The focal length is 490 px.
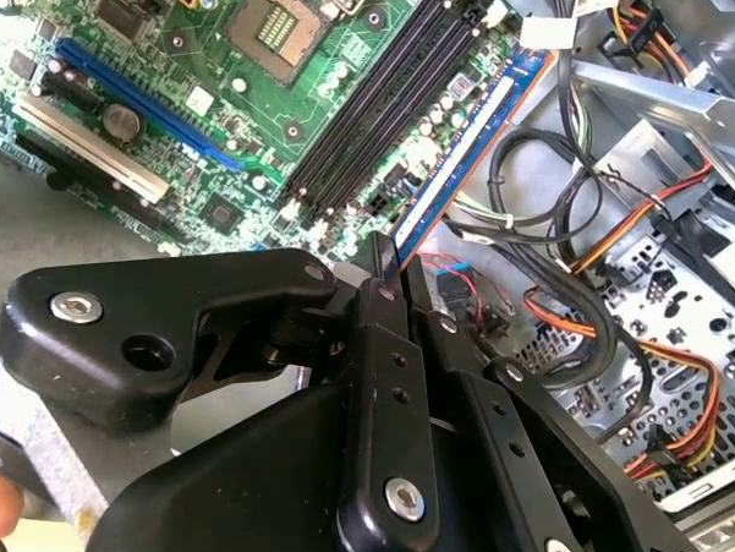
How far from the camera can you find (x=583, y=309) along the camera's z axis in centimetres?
26.0

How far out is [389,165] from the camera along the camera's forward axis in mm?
291

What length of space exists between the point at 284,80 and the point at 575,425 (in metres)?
0.235

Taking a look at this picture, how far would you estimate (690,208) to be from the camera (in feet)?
0.866

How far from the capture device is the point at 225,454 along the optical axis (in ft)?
0.208

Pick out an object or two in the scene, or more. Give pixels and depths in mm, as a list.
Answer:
- ram (466, 152): 155 mm

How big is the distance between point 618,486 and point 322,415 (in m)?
0.055

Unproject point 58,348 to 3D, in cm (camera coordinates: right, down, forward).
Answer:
(-4.1, 0.9, 6.3)

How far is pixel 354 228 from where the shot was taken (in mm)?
313

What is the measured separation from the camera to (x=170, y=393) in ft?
0.217

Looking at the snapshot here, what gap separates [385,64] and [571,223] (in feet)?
0.520

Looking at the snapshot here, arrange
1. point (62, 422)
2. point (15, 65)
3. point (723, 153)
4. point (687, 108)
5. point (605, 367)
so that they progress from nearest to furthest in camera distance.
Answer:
point (62, 422) → point (687, 108) → point (723, 153) → point (605, 367) → point (15, 65)

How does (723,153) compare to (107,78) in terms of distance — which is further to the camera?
(107,78)

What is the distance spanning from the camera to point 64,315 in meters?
0.067

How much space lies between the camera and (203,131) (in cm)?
28.3

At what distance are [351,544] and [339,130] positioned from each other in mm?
249

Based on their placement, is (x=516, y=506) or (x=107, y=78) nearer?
(x=516, y=506)

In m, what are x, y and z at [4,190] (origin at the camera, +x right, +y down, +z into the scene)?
(-0.208, -0.049, 0.274)
